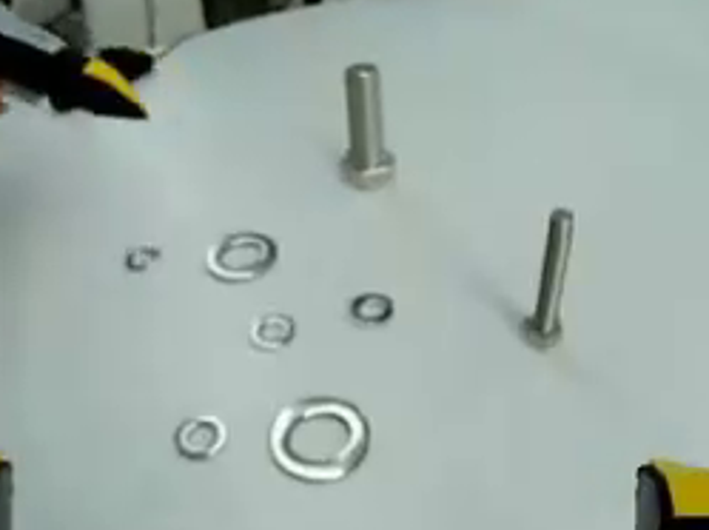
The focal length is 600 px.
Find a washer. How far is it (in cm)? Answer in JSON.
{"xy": [317, 408], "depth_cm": 21.5}
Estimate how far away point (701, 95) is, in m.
0.402
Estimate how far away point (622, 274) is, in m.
0.251
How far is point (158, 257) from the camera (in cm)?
30.4
